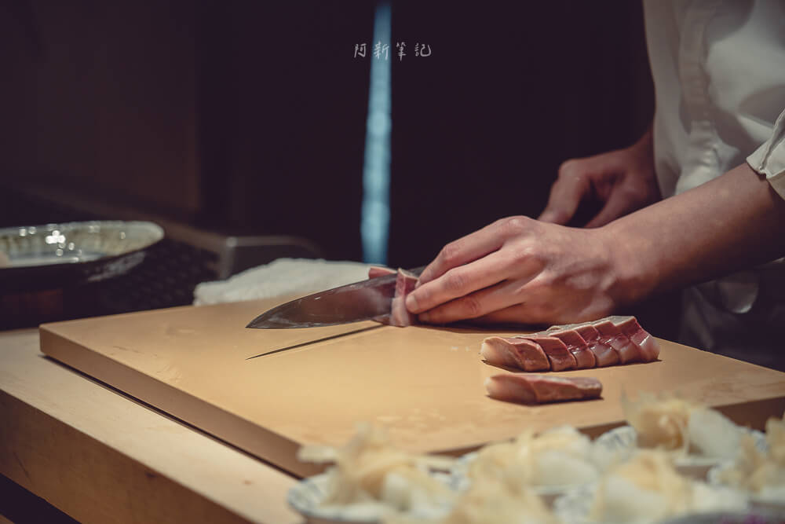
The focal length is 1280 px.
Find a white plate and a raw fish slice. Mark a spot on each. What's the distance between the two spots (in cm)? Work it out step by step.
White plate: at (681, 463), depth ≈ 66.8 cm
Raw fish slice: at (542, 388), depth ≈ 77.4 cm
Difference in the image plane ≈ 6.7 cm
Depth difference = 77.4 - 66.8 = 10.6 cm
Straight-line distance = sqrt(difference in the image plane^2 + depth difference^2) = sqrt(6.7^2 + 10.6^2) = 12.5 cm
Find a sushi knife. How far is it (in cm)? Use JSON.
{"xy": [334, 305], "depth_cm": 95.3}
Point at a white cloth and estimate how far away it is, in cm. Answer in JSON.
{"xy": [280, 280], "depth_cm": 111.3}
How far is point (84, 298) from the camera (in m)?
1.074
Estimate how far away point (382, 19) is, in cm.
102.3
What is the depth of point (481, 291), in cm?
94.3
